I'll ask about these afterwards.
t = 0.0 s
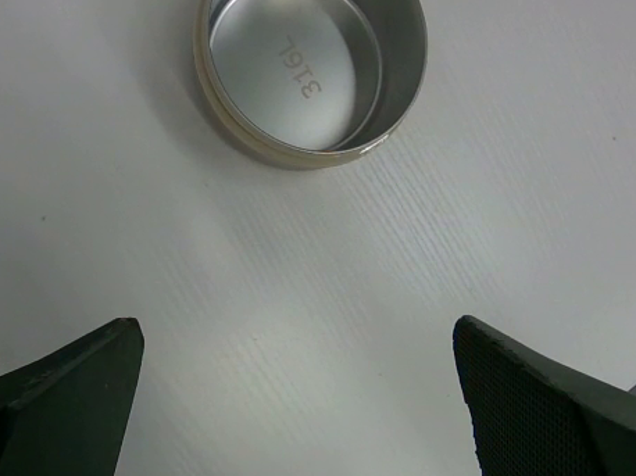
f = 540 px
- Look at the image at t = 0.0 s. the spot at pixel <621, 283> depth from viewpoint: 37.5cm.
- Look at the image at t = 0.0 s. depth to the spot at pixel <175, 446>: 29.2cm.
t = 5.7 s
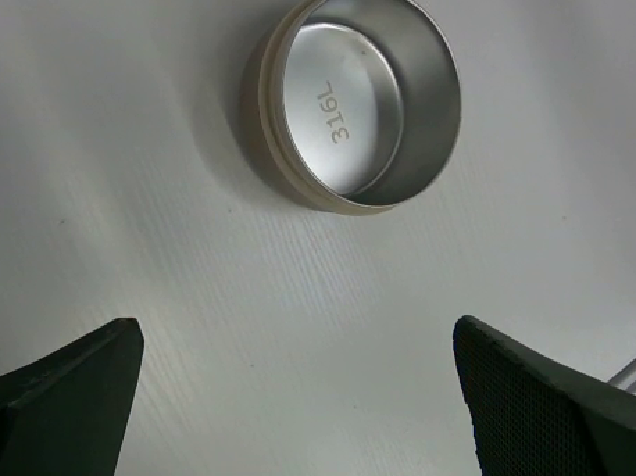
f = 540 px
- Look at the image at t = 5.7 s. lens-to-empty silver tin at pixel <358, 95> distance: 32.7cm.
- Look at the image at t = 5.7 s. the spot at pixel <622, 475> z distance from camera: 7.1cm.
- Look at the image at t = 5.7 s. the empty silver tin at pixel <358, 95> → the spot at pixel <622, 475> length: 28.1cm.
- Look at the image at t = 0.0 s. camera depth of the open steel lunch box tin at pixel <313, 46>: 30.7cm.
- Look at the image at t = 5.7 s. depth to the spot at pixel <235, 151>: 29.8cm.
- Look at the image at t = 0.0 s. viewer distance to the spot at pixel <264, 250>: 30.6cm.
